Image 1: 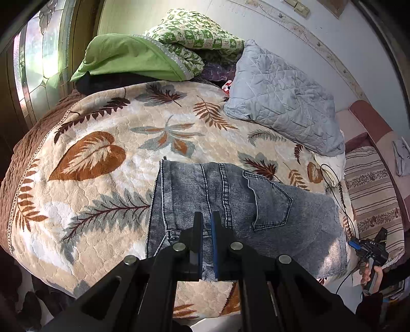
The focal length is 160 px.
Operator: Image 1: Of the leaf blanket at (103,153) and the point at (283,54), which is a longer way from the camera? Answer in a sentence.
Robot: Of the leaf blanket at (103,153) and the point at (283,54), the one with the larger depth is the point at (283,54).
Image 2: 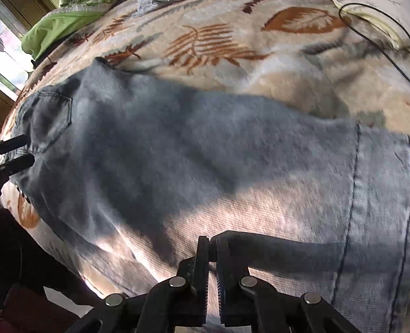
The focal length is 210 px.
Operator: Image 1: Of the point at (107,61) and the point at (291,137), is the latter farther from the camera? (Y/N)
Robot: Y
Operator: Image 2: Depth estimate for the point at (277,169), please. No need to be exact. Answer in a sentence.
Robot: Measured from the camera, the point at (277,169) is 0.13 metres away.
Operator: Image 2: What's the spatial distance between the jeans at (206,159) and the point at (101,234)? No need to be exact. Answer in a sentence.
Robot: In the real scene, the jeans at (206,159) and the point at (101,234) are separated by 0.11 metres, point to point.
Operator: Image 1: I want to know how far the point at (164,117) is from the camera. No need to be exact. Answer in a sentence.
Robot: The point at (164,117) is at a depth of 0.39 metres.
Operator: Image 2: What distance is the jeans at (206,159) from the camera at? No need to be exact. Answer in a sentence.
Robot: The distance between the camera and the jeans at (206,159) comes out to 0.15 metres.
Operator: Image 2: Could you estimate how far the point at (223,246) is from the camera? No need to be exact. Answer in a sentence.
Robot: The range from the camera to the point at (223,246) is 0.11 metres.
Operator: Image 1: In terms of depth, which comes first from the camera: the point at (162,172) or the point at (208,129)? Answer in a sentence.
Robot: In the depth comparison of the point at (162,172) and the point at (208,129), the closer one is the point at (162,172).
